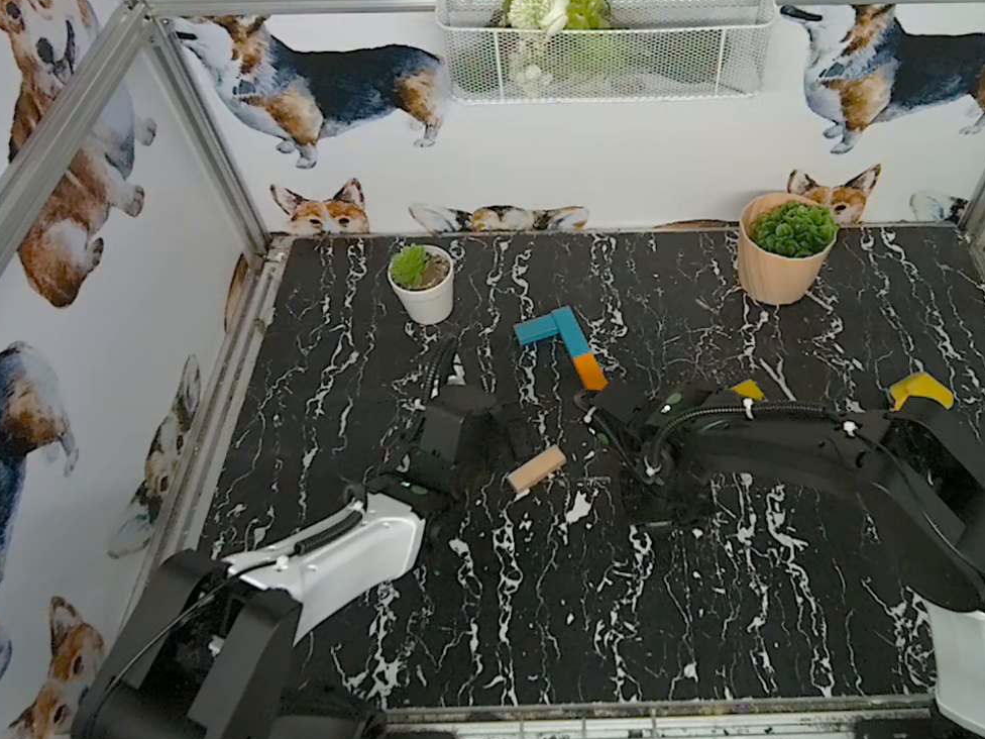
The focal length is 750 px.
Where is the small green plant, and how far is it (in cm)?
(409, 270), 106.0 cm
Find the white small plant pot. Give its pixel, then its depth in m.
(423, 277), 1.069 m
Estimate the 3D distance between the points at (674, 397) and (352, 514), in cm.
30.2
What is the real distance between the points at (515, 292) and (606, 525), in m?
0.402
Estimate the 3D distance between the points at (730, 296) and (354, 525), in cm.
72.8
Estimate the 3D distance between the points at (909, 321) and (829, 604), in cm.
46.1
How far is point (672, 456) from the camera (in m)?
0.691
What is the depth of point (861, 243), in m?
1.229
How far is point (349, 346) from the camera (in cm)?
110.5
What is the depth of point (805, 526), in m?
0.920
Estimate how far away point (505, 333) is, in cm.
111.5
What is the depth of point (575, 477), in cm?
96.4
